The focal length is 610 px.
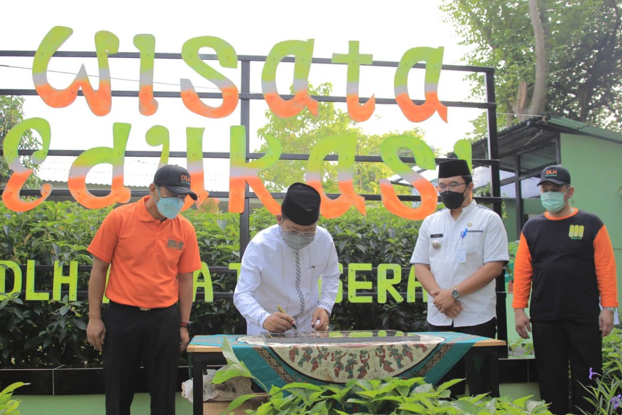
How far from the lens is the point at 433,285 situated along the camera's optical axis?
3.64m

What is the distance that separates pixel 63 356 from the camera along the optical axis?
4.04m

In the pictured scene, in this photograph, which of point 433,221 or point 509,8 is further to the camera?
point 509,8

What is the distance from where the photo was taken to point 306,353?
2.51m

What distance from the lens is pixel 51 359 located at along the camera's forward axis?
396 cm

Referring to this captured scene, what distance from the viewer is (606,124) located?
18338 mm

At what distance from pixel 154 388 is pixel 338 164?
191 centimetres

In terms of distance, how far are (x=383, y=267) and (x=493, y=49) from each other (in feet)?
51.1

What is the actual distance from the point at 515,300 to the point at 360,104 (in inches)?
65.4

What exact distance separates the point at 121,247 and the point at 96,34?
164 cm

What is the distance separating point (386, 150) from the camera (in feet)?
13.9

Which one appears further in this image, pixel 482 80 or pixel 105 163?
pixel 482 80

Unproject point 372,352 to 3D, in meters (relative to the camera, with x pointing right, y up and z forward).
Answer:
(0.26, -0.61, 2.56)

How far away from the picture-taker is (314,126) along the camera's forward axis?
1798cm

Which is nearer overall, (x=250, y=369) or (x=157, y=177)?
(x=250, y=369)

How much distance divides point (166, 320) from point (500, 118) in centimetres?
1618

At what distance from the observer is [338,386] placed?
7.89ft

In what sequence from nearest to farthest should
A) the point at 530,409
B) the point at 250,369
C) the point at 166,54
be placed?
the point at 530,409 < the point at 250,369 < the point at 166,54

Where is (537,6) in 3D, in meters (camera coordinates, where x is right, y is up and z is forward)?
(5.50, 4.88, 14.85)

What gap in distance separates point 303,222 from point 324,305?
1.80ft

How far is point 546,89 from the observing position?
1574 centimetres

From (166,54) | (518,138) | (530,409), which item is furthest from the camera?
(518,138)

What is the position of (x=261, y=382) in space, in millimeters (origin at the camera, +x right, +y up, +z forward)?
(-199, -708, 2459)
